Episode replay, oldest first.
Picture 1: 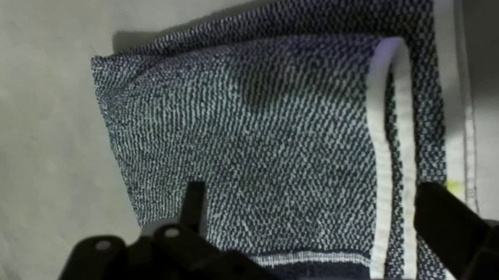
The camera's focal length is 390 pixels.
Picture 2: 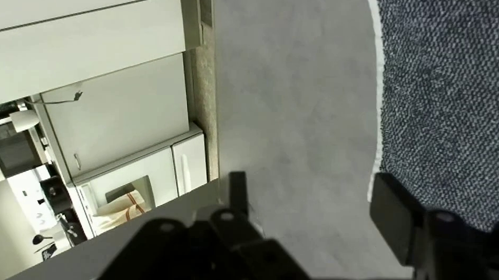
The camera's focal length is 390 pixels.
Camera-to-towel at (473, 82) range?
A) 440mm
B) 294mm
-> B)
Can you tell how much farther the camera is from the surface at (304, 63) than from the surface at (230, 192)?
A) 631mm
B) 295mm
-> B)
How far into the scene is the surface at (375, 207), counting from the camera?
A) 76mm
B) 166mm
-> B)
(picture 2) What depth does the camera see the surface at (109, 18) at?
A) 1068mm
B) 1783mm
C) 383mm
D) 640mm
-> B)
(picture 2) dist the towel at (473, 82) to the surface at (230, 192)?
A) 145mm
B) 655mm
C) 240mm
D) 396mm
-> C)
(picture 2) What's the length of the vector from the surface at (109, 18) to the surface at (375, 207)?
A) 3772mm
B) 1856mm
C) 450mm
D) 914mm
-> B)
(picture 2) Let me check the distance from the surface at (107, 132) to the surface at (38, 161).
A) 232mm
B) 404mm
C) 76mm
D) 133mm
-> B)
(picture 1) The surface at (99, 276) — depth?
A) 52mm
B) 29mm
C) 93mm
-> C)
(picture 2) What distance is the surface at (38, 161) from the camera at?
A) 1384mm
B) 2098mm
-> B)
